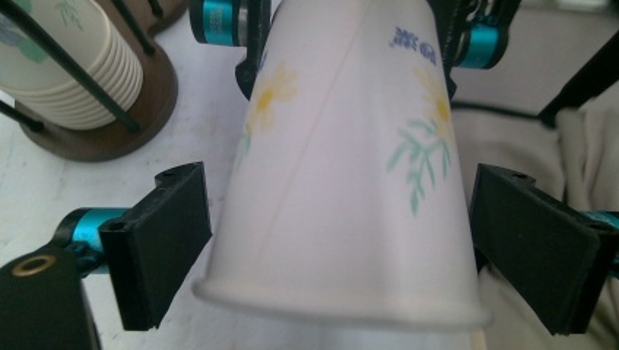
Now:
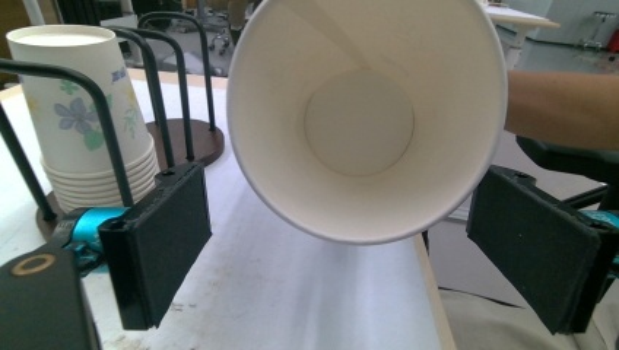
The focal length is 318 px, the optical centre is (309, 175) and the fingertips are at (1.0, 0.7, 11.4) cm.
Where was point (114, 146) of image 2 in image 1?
[61, 55]
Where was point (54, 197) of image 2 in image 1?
[25, 102]
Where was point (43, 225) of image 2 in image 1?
[34, 136]
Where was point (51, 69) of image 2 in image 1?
out of view
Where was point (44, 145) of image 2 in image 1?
out of view
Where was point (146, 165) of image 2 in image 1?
[112, 57]
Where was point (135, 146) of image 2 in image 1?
[88, 40]
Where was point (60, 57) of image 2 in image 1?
out of view
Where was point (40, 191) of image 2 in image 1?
[6, 107]
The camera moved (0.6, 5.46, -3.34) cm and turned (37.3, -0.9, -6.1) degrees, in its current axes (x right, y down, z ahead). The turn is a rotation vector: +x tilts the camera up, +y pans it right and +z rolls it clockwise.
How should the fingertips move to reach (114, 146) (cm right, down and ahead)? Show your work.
Match in image 1: (61, 55)
Lens distortion: small
With the camera's turn undone = (61, 55) rotated by (-37.3, 0.9, 6.1) degrees = (83, 245)
Parallax in y = 245 - 146 = 99 px
Pixels from centre = 245 - 175 = 70 px
Depth = (focal length * move down - pixels from centre * move ahead) / parallax = (318 * 5.46 - 70 * (-3.34)) / 99 = (1736.28 - (-233.8)) / 99 = 1970.08 / 99 = 19.9 cm
Right of the camera = (x - centre x) * depth / focal length = (114 - 309) * 19.9 / 318 = -12.2 cm
Down from the camera = (y - centre y) * depth / focal length = (146 - 175) * 19.9 / 318 = -1.8 cm
Offset = (right, down, depth) - fingertips = (-12.2, -1.8, 19.9) - (1.0, 0.7, 11.4) = (-13.2, -2.5, 8.5) cm
If I closed now, would that point be between the fingertips? no
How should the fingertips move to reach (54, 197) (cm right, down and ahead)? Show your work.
Match in image 1: (25, 102)
Lens distortion: small
With the camera's turn undone = (25, 102) rotated by (-37.3, 0.9, 6.1) degrees = (22, 286)
Parallax in y = 286 - 197 = 89 px
Pixels from centre = 286 - 175 = 111 px
Depth = (focal length * move down - pixels from centre * move ahead) / parallax = (318 * 5.46 - 111 * (-3.34)) / 89 = (1736.28 - (-370.74)) / 89 = 2107.02 / 89 = 23.7 cm
Right of the camera: about -19.2 cm
Down from the camera: about 1.7 cm
Offset = (right, down, depth) - fingertips = (-19.2, 1.7, 23.7) - (1.0, 0.7, 11.4) = (-20.2, 1.0, 12.3) cm
If I closed now, would that point be between the fingertips? no
